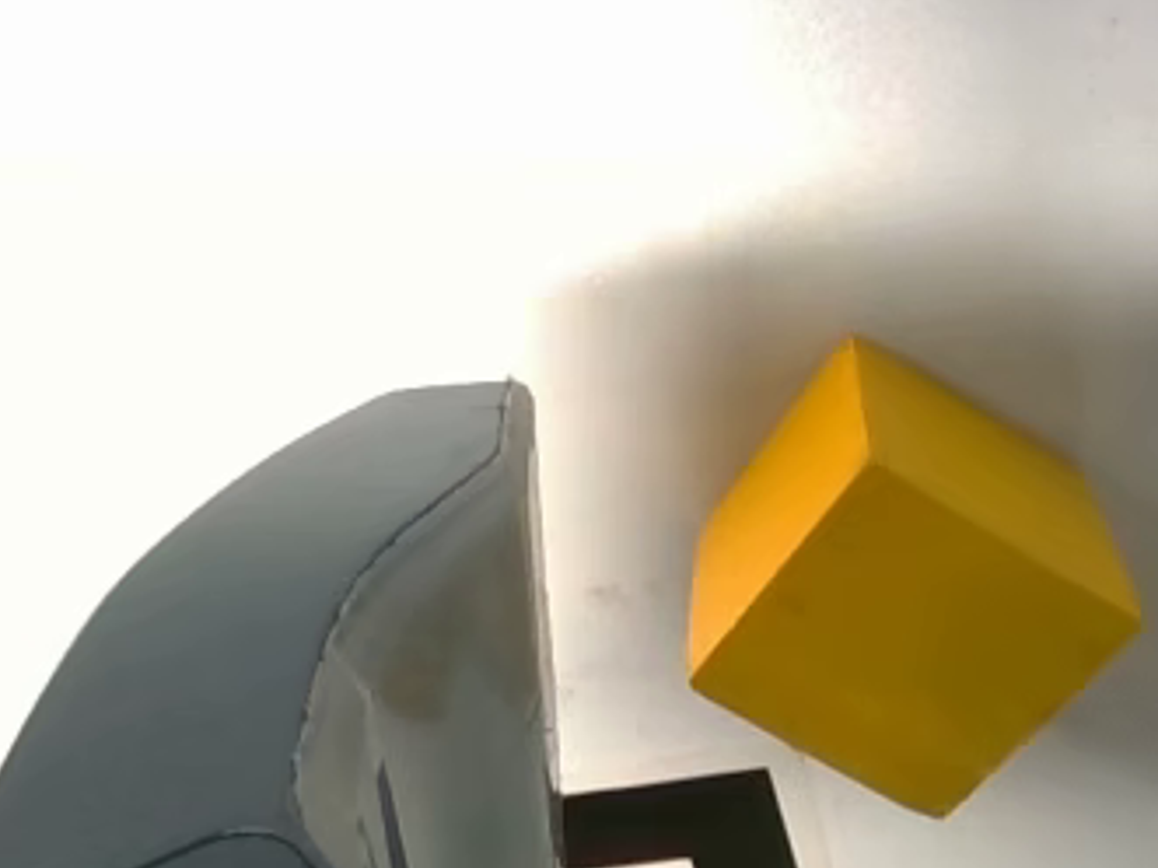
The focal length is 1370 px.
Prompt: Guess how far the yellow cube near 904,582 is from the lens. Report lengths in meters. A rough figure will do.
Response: 0.16m.

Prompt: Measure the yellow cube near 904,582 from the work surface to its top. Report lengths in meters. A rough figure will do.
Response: 0.04m.

